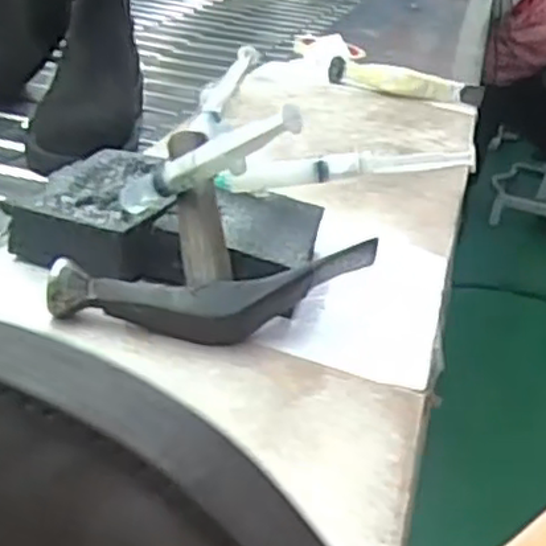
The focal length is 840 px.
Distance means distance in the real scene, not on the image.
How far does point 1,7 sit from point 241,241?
22.85 inches

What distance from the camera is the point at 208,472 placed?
0.622ft

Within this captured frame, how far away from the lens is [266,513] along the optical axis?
0.190m

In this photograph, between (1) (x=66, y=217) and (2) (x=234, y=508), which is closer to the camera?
(2) (x=234, y=508)

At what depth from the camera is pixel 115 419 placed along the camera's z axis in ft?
0.631

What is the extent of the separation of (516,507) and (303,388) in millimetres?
1493

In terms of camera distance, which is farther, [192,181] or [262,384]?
[192,181]

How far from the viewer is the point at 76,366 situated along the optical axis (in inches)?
8.00

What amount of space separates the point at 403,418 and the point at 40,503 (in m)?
0.238

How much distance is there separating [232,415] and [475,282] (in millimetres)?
1959

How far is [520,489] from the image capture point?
5.838 ft

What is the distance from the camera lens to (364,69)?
0.921 meters

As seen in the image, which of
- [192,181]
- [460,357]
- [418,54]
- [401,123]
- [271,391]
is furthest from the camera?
[460,357]

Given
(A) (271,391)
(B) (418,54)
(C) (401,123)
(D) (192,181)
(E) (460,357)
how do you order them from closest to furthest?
(A) (271,391), (D) (192,181), (C) (401,123), (B) (418,54), (E) (460,357)

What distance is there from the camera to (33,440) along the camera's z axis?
0.190 metres

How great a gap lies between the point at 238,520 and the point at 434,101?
2.653 ft

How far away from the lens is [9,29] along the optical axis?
914 millimetres

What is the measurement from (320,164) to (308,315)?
0.100 m

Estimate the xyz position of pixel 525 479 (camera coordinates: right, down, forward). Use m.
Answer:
(0.530, 0.433, 1.792)

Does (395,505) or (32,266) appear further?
(32,266)

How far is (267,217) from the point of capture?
1.644ft

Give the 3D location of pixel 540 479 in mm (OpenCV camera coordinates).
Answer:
(566, 438, 1812)

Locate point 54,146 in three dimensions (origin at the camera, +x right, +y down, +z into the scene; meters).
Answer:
(-0.192, -0.112, 0.738)
